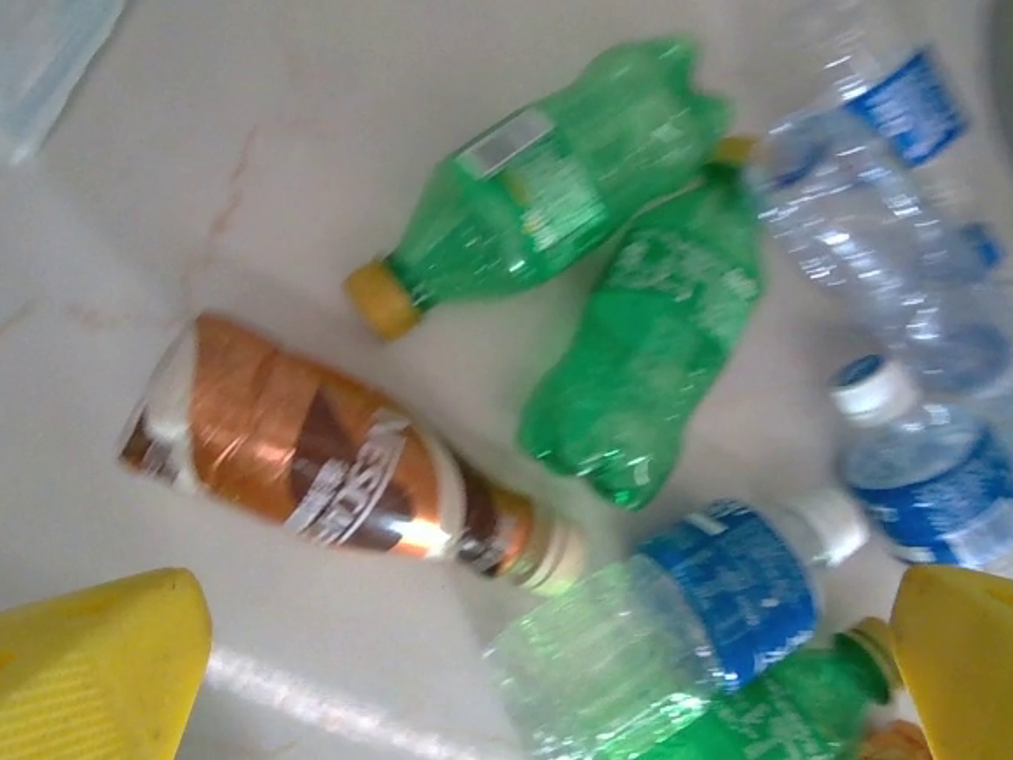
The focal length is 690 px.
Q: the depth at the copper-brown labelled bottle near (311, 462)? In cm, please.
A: Around 21.0 centimetres.
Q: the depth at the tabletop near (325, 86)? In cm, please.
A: Around 27.9 centimetres.
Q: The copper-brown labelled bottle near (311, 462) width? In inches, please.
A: Maybe 2.0 inches.
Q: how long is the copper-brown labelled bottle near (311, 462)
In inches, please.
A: It comes to about 6.3 inches.
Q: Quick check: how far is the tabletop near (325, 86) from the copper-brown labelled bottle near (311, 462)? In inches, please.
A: roughly 6.2 inches
